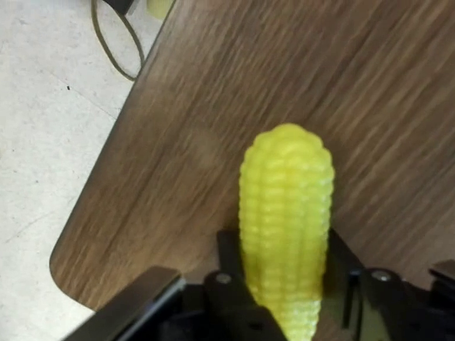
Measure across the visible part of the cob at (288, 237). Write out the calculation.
Physical size ≈ 3.2 cm
Opposite edges: (239, 233), (328, 241)
Size in the image = √((328 - 239)² + (241 - 233)²) = 89 px
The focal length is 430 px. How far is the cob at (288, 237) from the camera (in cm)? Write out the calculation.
Distance from the camera = focal length · physical size / size in the image = 430 · 3.2 / 89 = 15.5 cm
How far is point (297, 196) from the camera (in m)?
0.147
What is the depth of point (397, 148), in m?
0.163
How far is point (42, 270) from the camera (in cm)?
110.8
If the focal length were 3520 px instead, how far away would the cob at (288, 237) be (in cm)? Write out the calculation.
Distance from the camera = focal length · physical size / size in the image = 3520 · 3.2 / 89 = 126.6 cm
